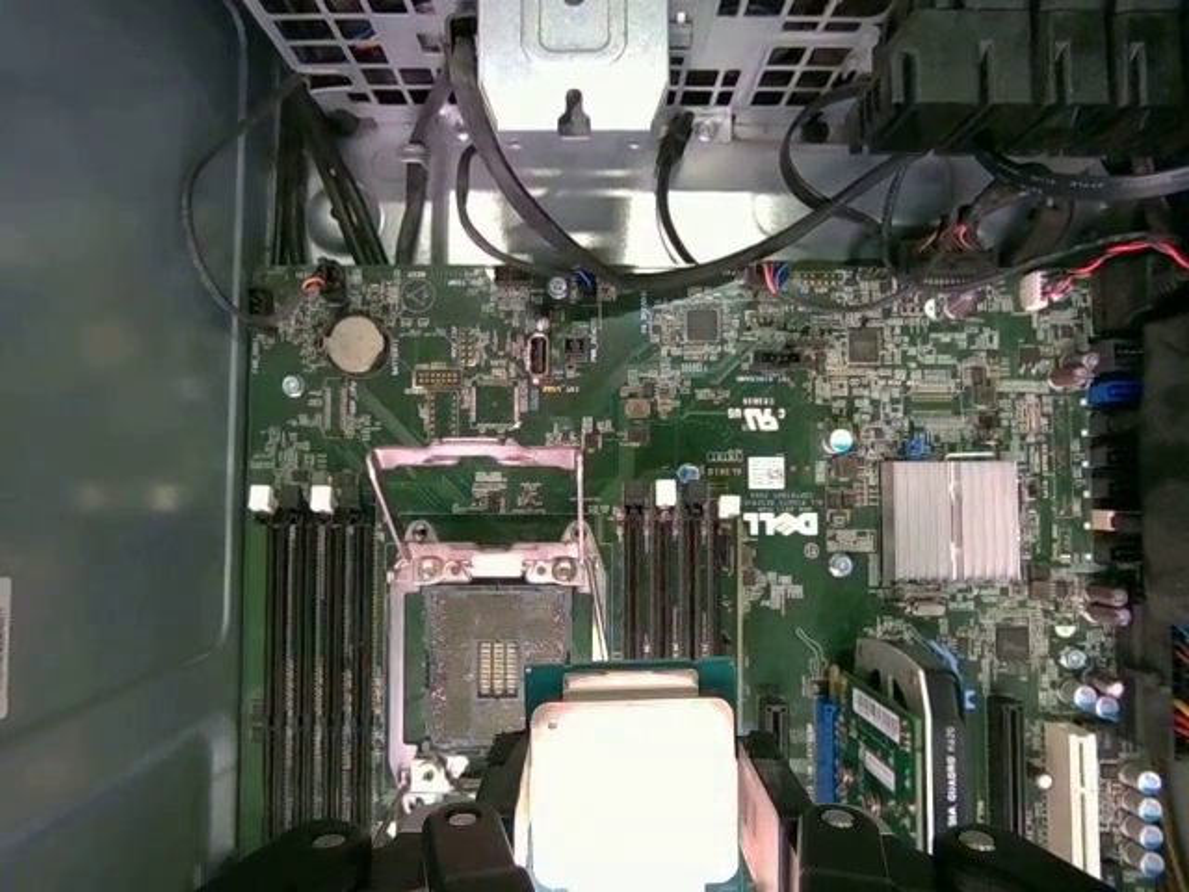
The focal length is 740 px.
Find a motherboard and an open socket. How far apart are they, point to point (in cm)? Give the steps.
Motherboard: pixel (744, 372), depth ≈ 26.5 cm
Open socket: pixel (495, 653), depth ≈ 25.7 cm
Gap across the image ≈ 13.3 cm
Depth gap = 26.5 − 25.7 = 0.8 cm
Distance = √(gap across the image² + depth gap²) = √(13.3² + 0.8²) = 13.3 cm
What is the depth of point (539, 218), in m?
0.214
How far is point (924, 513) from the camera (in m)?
0.253
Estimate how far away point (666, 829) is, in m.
0.150
